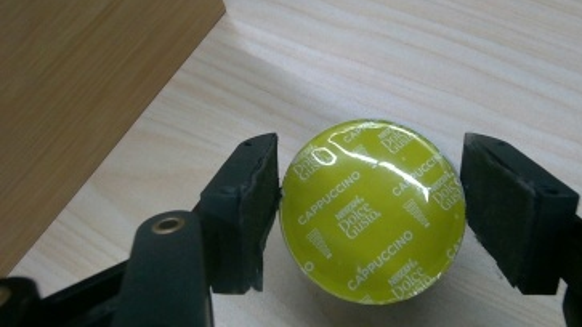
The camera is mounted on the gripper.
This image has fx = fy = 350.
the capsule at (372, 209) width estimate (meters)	0.044
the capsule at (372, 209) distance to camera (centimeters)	8.4
